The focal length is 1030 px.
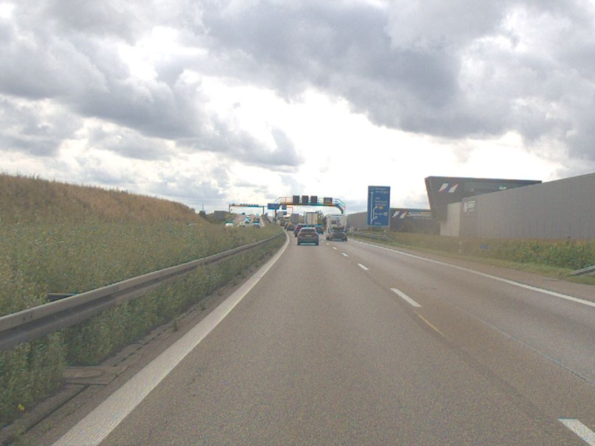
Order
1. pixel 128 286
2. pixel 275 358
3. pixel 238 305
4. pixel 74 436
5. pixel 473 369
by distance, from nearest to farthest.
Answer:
pixel 74 436 → pixel 473 369 → pixel 275 358 → pixel 128 286 → pixel 238 305

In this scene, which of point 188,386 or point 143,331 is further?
point 143,331

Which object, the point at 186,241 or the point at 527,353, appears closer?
the point at 527,353

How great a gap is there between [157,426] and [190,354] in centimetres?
441

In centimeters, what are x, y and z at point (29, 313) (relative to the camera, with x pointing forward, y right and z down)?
(892, -228, 73)

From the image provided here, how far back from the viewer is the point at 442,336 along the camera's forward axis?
1465cm

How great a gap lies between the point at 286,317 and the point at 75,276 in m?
5.82

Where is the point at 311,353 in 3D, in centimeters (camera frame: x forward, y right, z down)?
(1257, 18, 151)

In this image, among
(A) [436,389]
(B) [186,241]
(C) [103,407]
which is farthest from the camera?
(B) [186,241]

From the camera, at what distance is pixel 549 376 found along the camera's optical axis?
10762 millimetres

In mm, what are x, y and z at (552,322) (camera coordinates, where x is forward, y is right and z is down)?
(17063, 4251, 1580)

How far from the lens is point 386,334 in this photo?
1483cm

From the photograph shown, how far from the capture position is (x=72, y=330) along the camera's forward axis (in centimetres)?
1169

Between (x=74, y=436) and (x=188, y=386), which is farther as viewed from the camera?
(x=188, y=386)

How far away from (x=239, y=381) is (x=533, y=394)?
288cm

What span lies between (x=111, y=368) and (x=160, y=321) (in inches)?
189

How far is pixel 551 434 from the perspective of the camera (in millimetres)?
7688

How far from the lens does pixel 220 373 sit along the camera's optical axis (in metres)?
10.8

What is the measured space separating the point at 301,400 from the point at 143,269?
20.9 ft

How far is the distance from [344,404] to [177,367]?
2.92 m

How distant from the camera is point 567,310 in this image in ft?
63.5

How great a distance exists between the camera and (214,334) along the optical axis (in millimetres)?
14771

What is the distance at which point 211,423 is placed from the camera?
812 centimetres
